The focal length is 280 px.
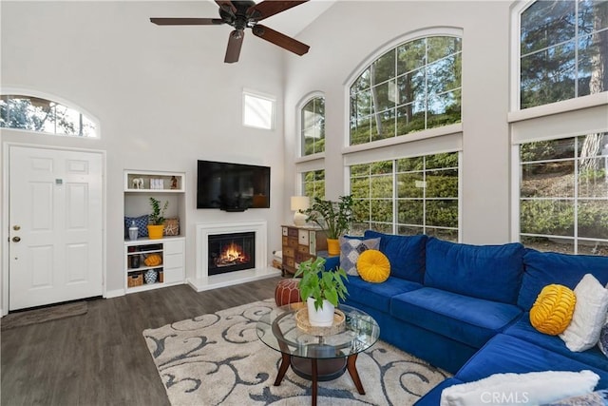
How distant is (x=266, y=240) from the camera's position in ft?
18.5

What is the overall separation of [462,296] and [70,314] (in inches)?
176

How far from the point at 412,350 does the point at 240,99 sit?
491cm

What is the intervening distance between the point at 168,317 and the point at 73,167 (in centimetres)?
245

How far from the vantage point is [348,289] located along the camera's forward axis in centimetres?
298

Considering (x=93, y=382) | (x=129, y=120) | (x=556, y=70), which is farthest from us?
(x=129, y=120)

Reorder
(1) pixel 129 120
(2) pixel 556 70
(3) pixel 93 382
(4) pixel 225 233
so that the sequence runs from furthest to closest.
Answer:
(4) pixel 225 233
(1) pixel 129 120
(2) pixel 556 70
(3) pixel 93 382

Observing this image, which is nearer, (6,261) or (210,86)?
(6,261)

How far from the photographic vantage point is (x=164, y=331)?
3004 mm

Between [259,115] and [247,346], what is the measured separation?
177 inches

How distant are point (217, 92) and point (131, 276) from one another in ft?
11.3

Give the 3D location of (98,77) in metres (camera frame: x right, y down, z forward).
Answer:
(-2.99, -1.83, 4.05)

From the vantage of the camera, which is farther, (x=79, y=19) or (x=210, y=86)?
(x=210, y=86)

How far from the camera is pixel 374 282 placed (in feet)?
9.71

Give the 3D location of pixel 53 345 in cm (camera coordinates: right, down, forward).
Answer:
(-245, 139, 272)

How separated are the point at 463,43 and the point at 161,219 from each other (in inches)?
192

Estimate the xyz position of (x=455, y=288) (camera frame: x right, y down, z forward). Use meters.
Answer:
(1.44, 0.81, 2.63)

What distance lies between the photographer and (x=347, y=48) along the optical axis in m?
4.55

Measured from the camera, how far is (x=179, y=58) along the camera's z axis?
15.4ft

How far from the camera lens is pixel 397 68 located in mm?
3936

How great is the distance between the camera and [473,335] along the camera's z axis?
2.04 metres

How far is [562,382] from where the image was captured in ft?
3.07

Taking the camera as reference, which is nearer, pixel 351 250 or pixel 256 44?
pixel 351 250
